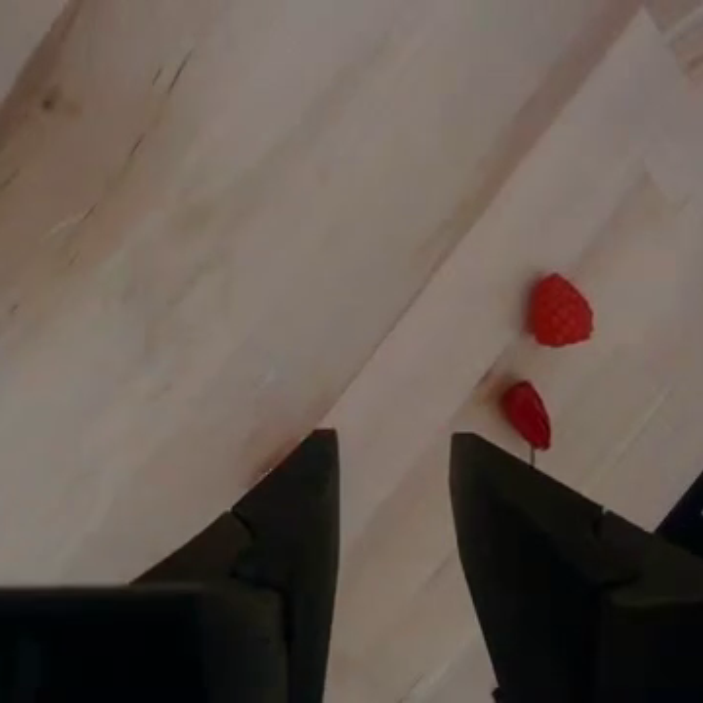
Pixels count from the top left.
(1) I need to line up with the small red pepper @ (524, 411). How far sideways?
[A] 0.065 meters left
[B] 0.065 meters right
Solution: B
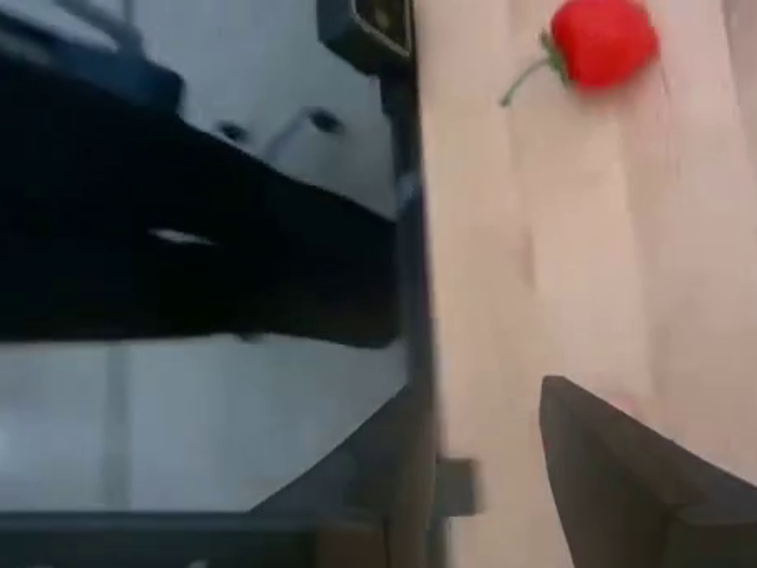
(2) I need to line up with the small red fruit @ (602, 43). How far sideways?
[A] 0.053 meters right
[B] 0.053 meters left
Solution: A
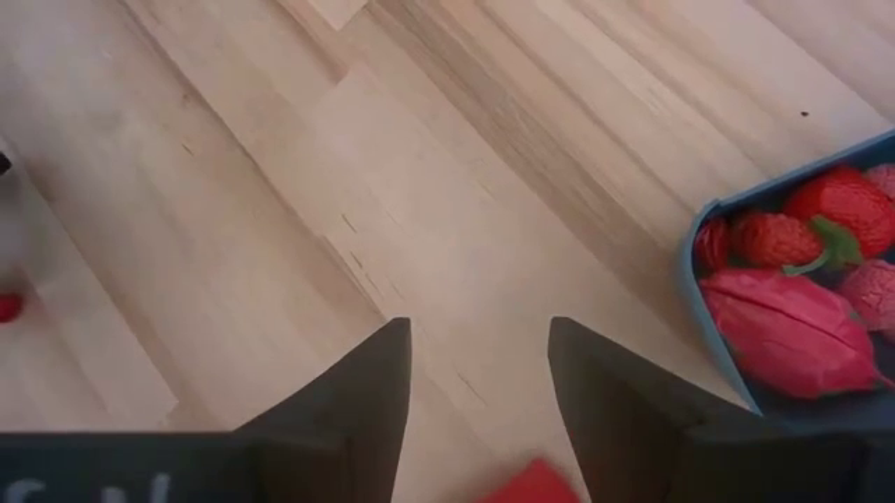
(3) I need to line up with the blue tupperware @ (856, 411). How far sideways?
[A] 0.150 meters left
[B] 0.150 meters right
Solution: B
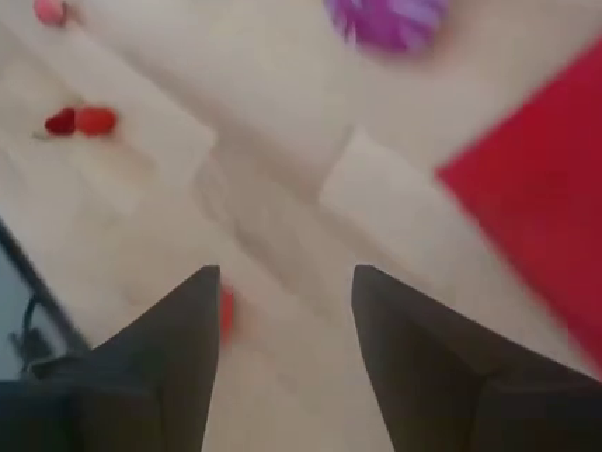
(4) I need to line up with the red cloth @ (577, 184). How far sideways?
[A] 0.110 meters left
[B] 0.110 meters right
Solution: B
